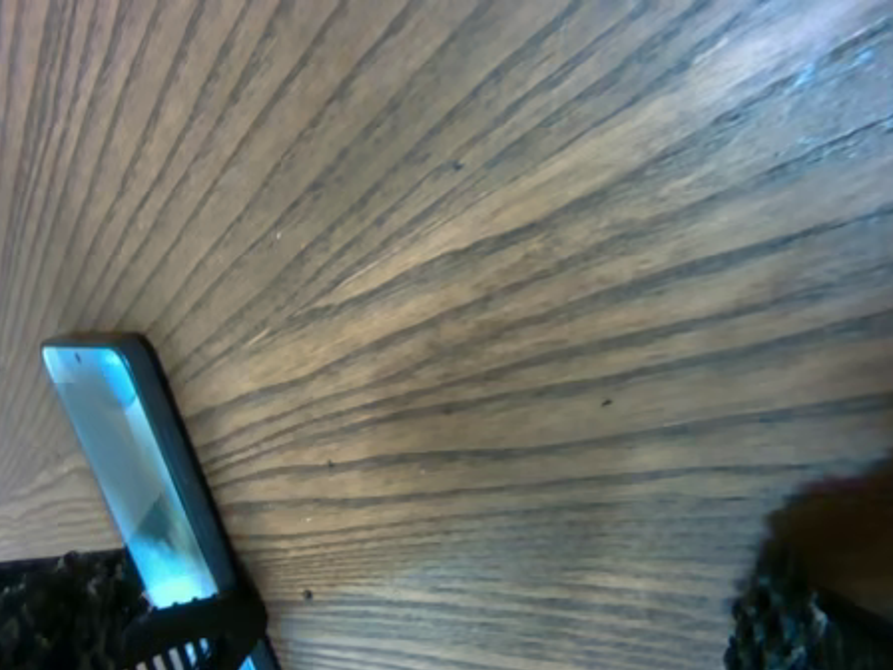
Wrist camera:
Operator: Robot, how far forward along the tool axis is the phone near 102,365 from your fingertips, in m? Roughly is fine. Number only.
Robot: 0.11
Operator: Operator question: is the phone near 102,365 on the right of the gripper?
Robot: Nope
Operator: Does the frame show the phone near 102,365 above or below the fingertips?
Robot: Above
